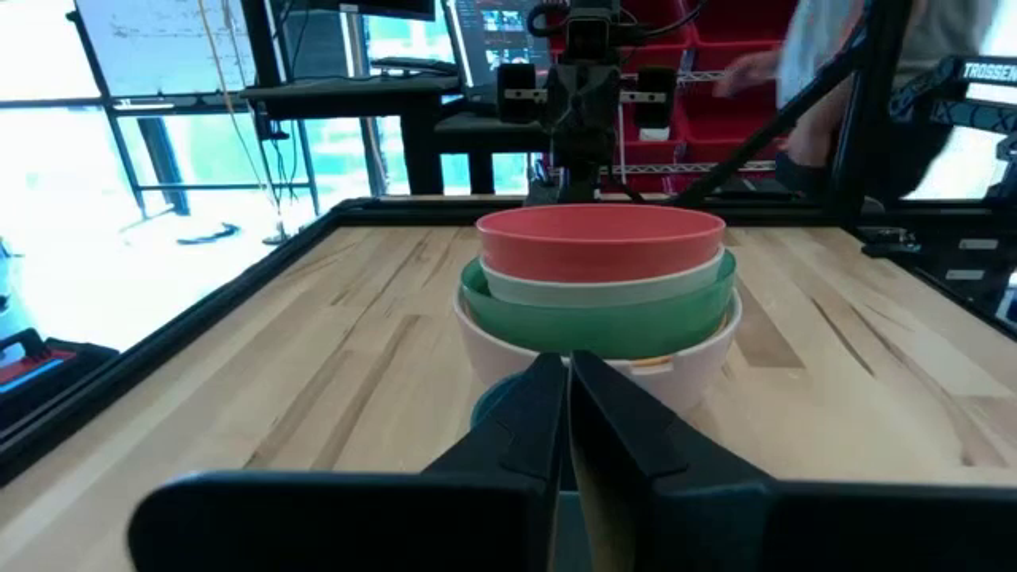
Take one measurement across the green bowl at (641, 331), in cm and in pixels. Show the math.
True size: about 14.5 cm
Edge pixels: (470, 311), (729, 304)
Size in the image = sqrt((729 - 470)^2 + (311 - 304)^2) = 259 px
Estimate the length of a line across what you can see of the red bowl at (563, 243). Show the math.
True size: about 12.6 cm
Edge pixels: (482, 243), (719, 243)
Size in the image = 719 - 482 = 237 px
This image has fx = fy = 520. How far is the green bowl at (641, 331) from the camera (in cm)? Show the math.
Distance from the camera = focal length * true size / size in the image = 520 * 14.5 / 259 = 29.1 cm
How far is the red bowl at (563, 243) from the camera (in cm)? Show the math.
Distance from the camera = focal length * true size / size in the image = 520 * 12.6 / 237 = 27.6 cm
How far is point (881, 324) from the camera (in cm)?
41.9
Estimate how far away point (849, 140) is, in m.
0.745
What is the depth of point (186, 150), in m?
2.702
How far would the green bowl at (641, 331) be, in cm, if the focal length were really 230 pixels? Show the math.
Distance from the camera = focal length * true size / size in the image = 230 * 14.5 / 259 = 12.9 cm
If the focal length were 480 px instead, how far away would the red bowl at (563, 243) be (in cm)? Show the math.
Distance from the camera = focal length * true size / size in the image = 480 * 12.6 / 237 = 25.5 cm
